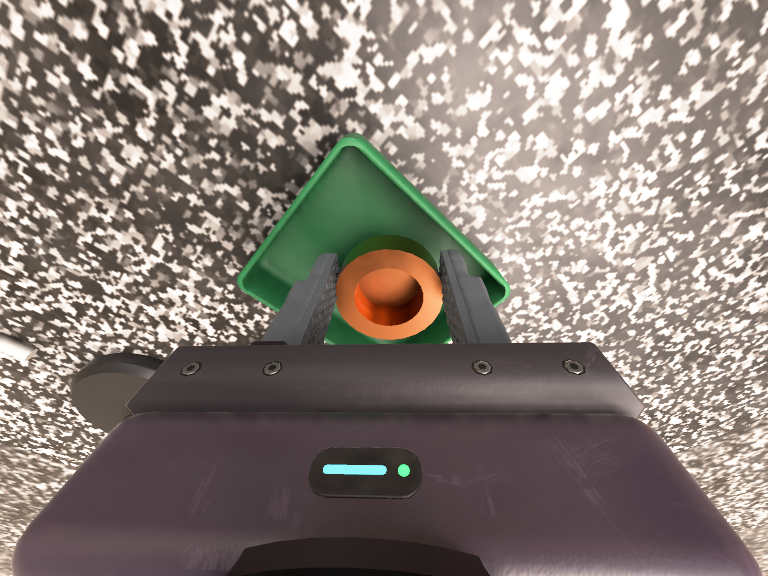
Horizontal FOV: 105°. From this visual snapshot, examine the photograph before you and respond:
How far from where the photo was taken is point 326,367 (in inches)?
2.84

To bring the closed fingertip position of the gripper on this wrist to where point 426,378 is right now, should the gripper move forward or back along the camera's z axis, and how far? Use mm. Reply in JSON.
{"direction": "back", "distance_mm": 96}

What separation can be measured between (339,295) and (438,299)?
51mm

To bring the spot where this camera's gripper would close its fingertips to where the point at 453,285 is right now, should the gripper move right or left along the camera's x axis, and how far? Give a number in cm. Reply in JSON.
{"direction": "right", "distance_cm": 2.7}

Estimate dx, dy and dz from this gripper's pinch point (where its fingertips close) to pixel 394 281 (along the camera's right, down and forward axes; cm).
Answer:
(0.3, 0.8, 0.5)

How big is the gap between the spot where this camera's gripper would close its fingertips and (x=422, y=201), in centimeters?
4.1

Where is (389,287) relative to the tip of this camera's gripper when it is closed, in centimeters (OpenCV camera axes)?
(0.0, 1.1, 0.8)

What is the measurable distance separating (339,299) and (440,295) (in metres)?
0.052

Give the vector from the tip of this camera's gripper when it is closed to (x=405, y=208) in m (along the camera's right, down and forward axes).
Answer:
(0.009, -0.033, 0.003)

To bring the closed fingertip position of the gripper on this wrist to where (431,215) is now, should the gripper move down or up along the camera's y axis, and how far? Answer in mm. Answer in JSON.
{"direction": "up", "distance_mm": 23}

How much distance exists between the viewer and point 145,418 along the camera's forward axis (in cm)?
6.2

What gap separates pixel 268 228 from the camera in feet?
0.571

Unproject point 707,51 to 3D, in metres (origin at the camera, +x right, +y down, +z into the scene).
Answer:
(0.147, -0.107, 0.135)

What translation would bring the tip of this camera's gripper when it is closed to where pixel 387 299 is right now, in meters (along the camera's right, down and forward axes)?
(-0.001, 0.018, 0.012)

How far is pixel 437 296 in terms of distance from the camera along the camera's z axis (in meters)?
0.152

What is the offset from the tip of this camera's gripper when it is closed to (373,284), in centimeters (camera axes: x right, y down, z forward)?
(-0.9, 0.9, 0.7)

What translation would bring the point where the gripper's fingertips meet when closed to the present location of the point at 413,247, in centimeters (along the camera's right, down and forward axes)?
(1.2, -0.9, -1.7)

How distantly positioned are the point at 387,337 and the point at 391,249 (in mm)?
54

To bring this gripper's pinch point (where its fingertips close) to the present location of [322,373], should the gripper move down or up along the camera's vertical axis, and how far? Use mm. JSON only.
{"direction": "down", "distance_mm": 32}

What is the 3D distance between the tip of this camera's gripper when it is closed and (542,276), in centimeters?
10.6
